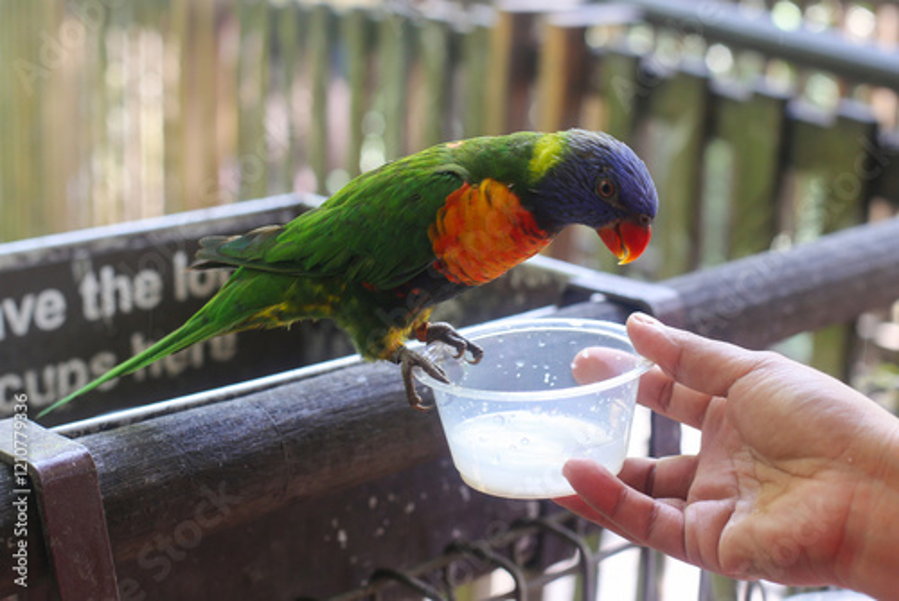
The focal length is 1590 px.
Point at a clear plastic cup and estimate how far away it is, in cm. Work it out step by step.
Pixel: (534, 403)
Endpoints: (445, 430), (651, 364)
Apparent span = √((651 - 445)² + (430 - 364)²) = 216 px
Actual span ≈ 8.7 cm
Depth = focal length × actual span / apparent span = 1590 × 8.7 / 216 = 64.0 cm
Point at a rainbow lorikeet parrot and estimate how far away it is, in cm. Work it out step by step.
Pixel: (418, 243)
Endpoints: (45, 411), (644, 168)
Apparent span = √((644 - 45)² + (411 - 168)²) = 646 px
Actual span ≈ 28.9 cm
Depth = focal length × actual span / apparent span = 1590 × 28.9 / 646 = 71.1 cm
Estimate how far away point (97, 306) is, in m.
0.83
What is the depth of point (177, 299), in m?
0.86
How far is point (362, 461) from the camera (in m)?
0.64
